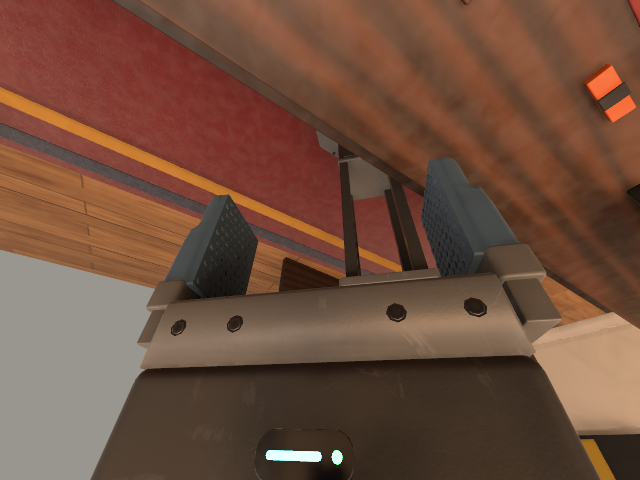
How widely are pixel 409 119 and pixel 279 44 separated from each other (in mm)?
201

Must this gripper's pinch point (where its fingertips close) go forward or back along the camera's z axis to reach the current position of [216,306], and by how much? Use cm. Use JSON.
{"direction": "back", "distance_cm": 5.7}

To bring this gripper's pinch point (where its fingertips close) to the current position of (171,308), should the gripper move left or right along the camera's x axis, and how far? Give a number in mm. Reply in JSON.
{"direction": "left", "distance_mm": 51}

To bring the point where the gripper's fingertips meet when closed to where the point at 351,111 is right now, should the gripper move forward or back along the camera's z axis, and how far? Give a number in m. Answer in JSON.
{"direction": "forward", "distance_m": 0.227}

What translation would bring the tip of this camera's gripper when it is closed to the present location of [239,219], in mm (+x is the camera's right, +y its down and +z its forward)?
(-48, 6, 2)

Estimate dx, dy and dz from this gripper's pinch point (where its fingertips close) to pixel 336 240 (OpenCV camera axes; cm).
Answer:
(11.1, 2.1, 159.9)

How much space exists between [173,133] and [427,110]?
1221 millimetres

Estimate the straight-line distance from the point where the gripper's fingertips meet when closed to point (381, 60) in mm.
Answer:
284

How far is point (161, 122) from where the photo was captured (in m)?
1.133

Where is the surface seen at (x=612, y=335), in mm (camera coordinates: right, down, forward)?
(2996, 978, 2532)

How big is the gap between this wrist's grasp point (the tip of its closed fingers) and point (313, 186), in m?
1.294

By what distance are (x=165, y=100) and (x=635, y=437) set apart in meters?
4.266

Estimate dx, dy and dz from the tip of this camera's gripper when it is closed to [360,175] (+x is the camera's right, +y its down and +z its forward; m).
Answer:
(0.129, -0.196, 0.686)

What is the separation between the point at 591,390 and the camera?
251.8 cm

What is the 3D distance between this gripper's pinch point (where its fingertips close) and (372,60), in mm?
281

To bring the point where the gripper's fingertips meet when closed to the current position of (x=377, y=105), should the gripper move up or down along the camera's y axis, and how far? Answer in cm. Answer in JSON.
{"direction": "up", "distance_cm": 17.3}

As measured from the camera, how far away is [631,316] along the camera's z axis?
0.858 m

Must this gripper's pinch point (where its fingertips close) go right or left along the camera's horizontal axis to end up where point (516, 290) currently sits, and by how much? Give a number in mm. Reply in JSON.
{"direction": "right", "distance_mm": 47}

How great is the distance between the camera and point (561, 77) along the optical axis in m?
0.320

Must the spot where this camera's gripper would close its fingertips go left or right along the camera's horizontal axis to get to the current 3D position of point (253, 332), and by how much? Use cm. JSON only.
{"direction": "left", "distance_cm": 2.2}
